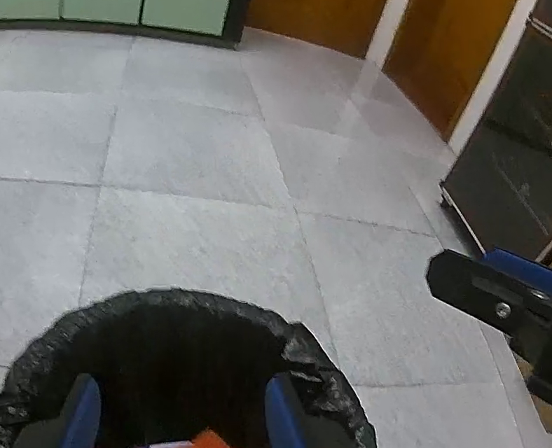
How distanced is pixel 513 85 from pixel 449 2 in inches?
54.08

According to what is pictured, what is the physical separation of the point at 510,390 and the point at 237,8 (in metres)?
1.77

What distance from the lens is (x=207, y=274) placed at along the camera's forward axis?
0.83m

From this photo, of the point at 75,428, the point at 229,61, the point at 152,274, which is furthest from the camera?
the point at 229,61

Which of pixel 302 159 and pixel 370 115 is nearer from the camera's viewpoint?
pixel 302 159

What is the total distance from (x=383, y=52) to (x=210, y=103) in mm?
1581

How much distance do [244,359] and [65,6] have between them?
1.81 meters

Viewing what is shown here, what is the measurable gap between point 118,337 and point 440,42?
247.3 centimetres

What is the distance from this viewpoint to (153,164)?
1.05 m

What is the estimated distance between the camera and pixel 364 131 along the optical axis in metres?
1.66

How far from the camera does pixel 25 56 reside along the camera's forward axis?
137.6 centimetres

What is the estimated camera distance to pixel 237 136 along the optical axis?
128.5 cm

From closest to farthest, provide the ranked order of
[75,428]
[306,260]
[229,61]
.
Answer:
[75,428] < [306,260] < [229,61]

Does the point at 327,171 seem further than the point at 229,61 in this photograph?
No

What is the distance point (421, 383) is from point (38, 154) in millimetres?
1035

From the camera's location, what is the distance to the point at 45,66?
1.34 metres

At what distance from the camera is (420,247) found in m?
1.18

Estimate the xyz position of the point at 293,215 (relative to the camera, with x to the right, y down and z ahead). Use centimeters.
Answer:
(4.5, -2.2, 107.8)

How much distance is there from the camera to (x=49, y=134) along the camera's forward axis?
1.02 m

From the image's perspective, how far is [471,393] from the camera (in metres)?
0.84

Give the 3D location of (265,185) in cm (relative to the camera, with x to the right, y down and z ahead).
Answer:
(-2.5, -10.0, 113.2)

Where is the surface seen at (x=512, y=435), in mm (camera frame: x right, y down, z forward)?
(575, 446, 799)

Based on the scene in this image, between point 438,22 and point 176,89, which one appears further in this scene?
point 438,22
